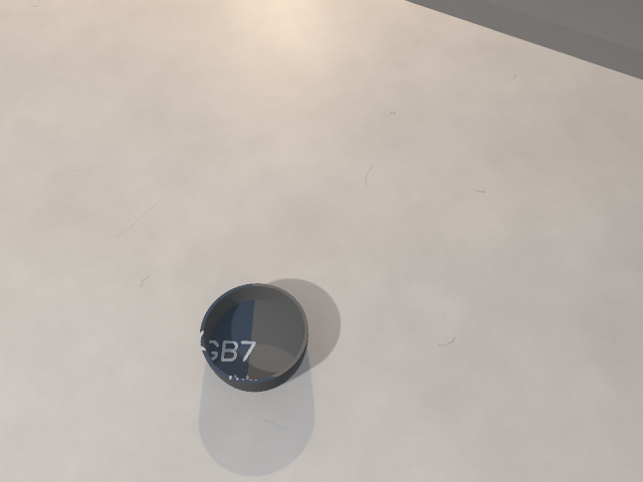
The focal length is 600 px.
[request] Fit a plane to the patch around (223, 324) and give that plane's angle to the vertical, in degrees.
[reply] 89°.
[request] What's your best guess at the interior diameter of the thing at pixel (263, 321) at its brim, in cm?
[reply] 4.8 cm.
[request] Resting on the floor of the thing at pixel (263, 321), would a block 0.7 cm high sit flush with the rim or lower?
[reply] Yes.
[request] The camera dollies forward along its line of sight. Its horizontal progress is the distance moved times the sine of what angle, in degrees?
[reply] 33°.
